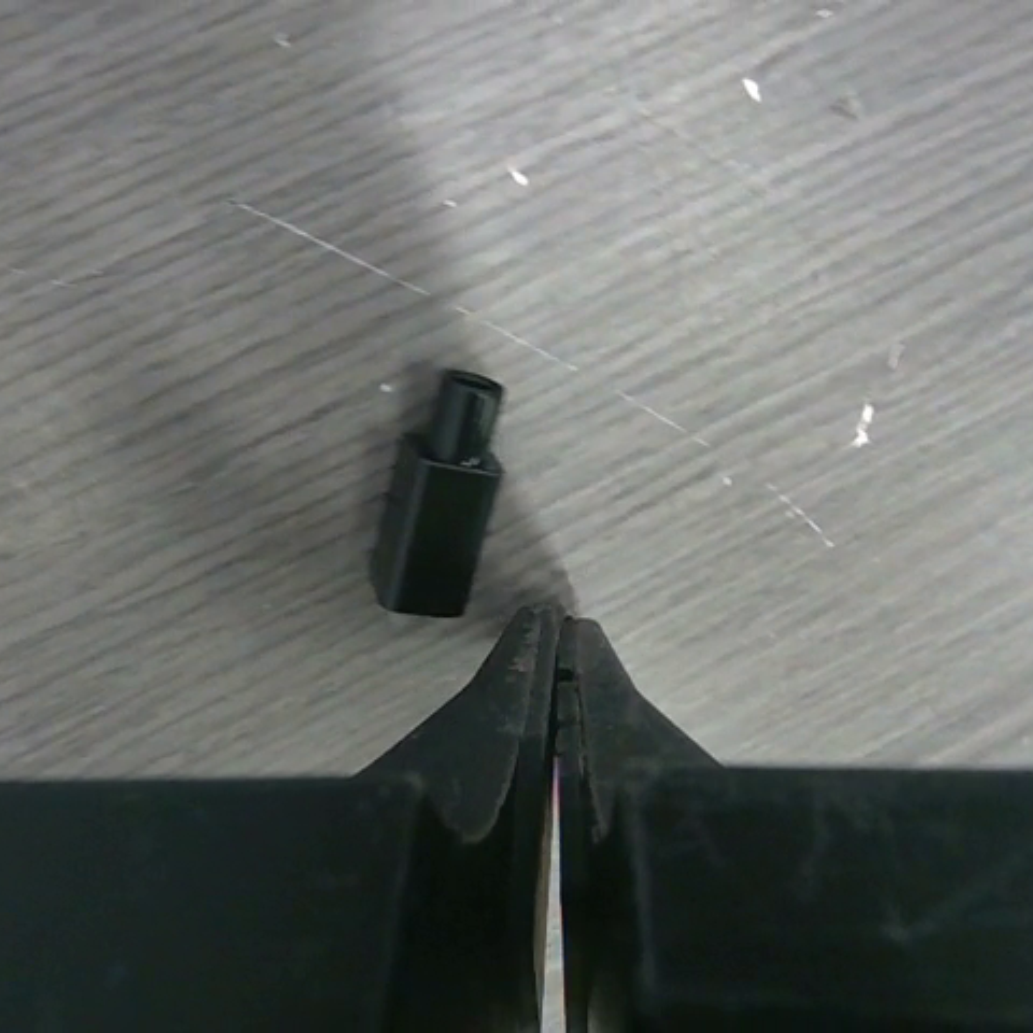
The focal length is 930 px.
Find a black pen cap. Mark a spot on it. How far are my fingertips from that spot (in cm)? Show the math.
Where the fingertips would meet: pixel (552, 634), depth ≈ 14.9 cm
Black pen cap: pixel (435, 508), depth ≈ 12.7 cm
Forward = object depth - fingertip depth = 12.7 - 14.9 = -2.2 cm
Right of the fingertips ≈ -1.6 cm
Down from the fingertips ≈ -2.0 cm
Straight-line distance = √(forward² + right² + down²) = √((-2.2)² + (-1.6)² + (-2.0)²) = 3.4 cm
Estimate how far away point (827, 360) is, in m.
0.147
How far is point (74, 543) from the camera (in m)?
0.123
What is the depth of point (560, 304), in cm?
12.9
